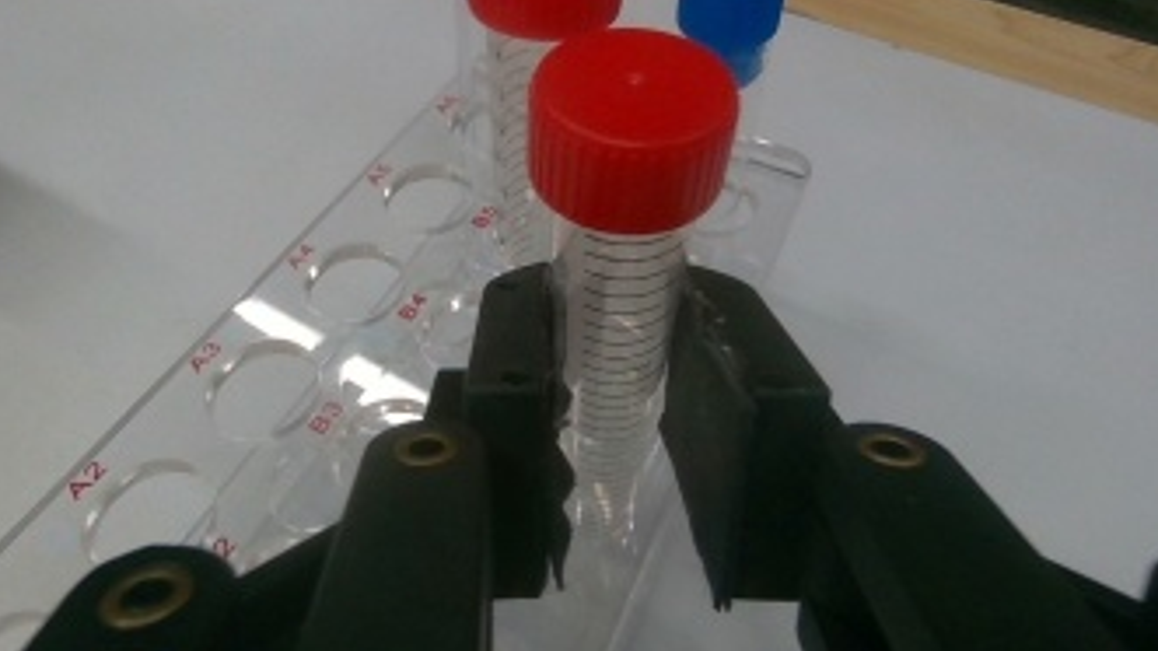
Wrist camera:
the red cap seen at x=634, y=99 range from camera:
0.06 meters
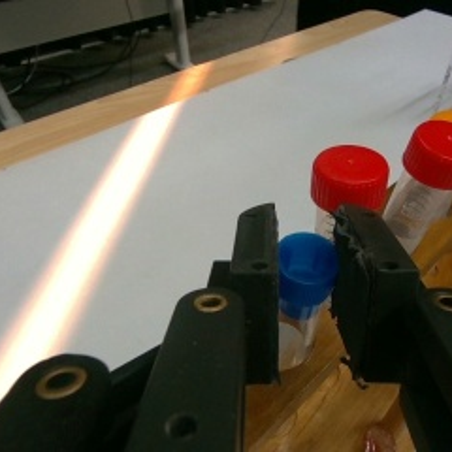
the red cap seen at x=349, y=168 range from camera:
0.10 meters
